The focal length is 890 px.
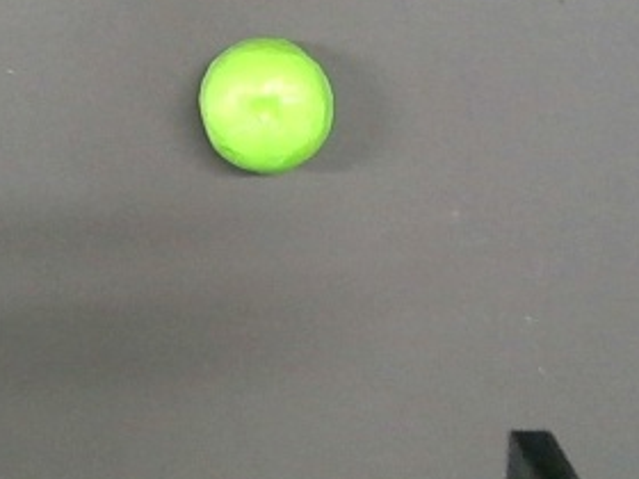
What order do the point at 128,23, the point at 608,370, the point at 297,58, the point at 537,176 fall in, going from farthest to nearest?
1. the point at 608,370
2. the point at 537,176
3. the point at 128,23
4. the point at 297,58

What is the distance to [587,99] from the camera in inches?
21.56

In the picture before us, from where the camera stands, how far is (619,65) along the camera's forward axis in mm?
541

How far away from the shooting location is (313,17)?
20.81 inches

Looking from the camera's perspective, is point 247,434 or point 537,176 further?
point 247,434

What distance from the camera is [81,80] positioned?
537mm

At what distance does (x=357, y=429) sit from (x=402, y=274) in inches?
4.52

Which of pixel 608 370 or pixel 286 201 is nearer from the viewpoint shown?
pixel 286 201

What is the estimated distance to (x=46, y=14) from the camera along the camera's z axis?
524 mm

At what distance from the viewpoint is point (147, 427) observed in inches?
24.08

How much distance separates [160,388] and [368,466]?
0.15 m

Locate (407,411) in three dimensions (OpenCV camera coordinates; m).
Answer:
(0.059, 0.115, 0.611)

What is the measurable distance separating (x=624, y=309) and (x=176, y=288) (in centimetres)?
29.3

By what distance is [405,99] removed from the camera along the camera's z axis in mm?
545

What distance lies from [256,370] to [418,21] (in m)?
0.25

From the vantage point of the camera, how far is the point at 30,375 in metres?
0.60

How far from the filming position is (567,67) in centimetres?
54.1

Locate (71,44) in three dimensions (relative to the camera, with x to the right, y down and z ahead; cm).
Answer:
(-15.3, -12.0, 53.0)

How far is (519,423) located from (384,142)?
0.21 meters

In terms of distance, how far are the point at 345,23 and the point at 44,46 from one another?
186 millimetres

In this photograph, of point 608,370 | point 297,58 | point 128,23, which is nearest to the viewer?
point 297,58

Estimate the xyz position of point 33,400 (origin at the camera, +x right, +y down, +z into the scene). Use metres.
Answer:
(-0.194, 0.108, 0.604)

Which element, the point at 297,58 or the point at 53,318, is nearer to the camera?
the point at 297,58
